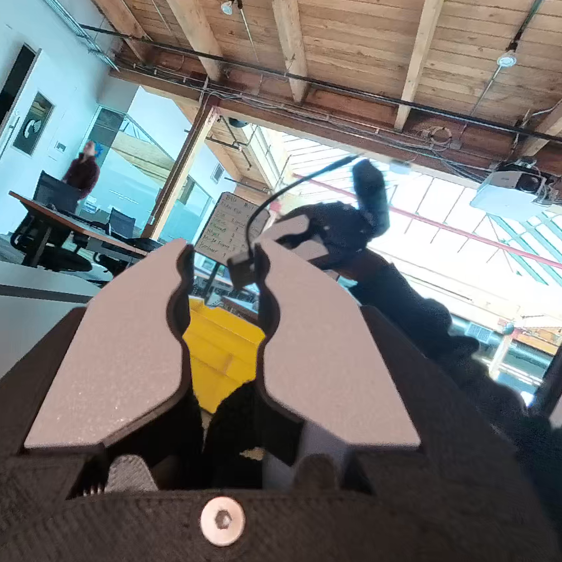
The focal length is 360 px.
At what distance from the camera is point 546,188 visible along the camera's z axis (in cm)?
350.3

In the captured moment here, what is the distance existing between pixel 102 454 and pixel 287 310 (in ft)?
0.17

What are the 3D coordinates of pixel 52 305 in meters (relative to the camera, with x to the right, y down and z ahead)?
(-0.373, 0.039, 0.538)

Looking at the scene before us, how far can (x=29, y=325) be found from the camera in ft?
1.37

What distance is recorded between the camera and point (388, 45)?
356.4cm

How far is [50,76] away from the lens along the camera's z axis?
4.33 m

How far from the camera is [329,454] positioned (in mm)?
66

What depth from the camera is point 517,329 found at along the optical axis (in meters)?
5.54

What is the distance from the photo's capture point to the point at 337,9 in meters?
3.34

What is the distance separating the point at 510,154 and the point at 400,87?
1327 mm

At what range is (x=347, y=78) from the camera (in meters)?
4.23

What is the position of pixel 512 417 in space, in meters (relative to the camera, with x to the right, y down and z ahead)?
(0.232, 0.140, 0.427)

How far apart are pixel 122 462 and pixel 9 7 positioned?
5.66m

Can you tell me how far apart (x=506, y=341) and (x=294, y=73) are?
452.2 cm

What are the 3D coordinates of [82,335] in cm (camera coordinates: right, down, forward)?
(-4.7, 1.3, 7.9)

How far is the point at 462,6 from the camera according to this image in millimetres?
2933
